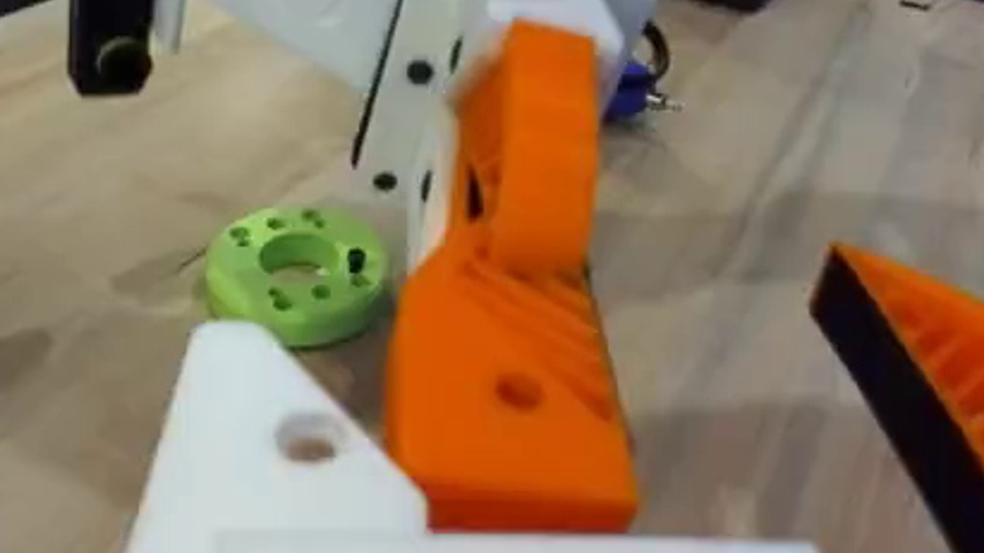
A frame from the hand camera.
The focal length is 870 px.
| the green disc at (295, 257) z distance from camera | 439 millimetres. |
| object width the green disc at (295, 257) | 83 millimetres. |
